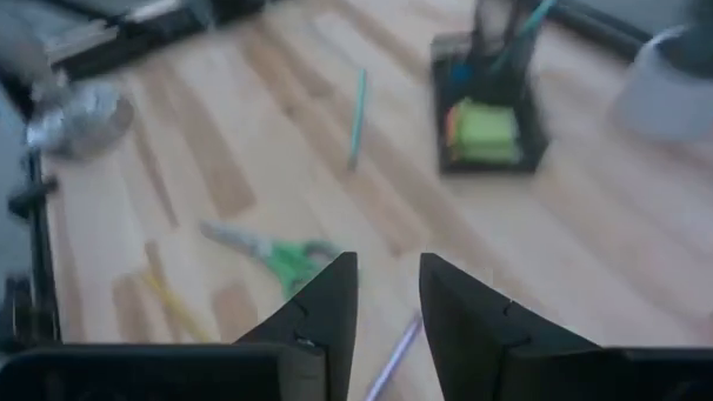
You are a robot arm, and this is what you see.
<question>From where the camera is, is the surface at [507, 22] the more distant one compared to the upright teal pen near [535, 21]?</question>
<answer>yes</answer>
